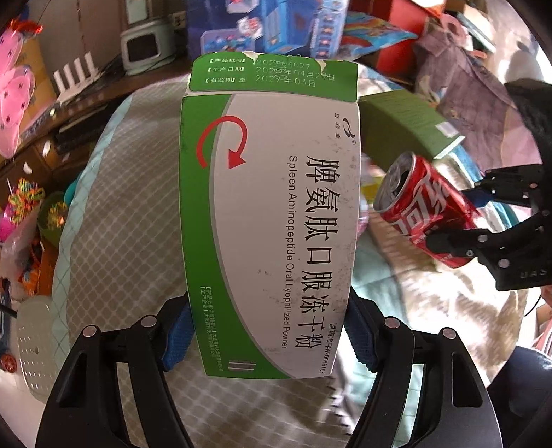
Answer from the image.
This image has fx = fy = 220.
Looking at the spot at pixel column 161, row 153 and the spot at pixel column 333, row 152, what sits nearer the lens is the spot at pixel column 333, row 152.
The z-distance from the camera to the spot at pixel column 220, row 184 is 7.6 cm.
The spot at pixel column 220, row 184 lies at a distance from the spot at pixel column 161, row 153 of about 23.7 cm.
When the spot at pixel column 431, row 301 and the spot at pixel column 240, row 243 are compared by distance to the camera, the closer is the spot at pixel column 240, row 243.
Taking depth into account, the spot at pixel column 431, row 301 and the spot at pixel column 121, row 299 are 29.4 cm apart.
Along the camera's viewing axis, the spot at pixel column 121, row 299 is 14.9 cm out.
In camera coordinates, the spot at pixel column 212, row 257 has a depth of 8.1 cm.
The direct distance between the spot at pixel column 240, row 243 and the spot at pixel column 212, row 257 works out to 1.3 cm.
